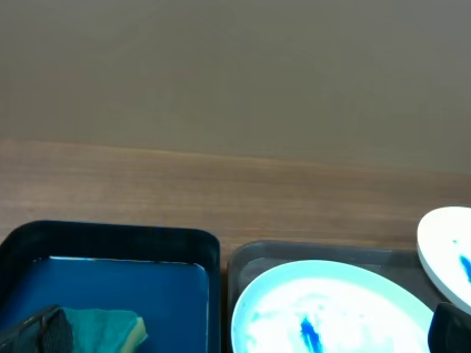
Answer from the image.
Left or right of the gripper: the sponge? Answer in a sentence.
To bring the tool in line with the sponge, nudge it left.
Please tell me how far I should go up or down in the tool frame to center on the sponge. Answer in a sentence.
In the wrist camera image, the vertical offset of the sponge from the gripper's pointing line is 12.1 cm down.
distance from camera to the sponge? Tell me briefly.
The depth of the sponge is 24.9 cm.
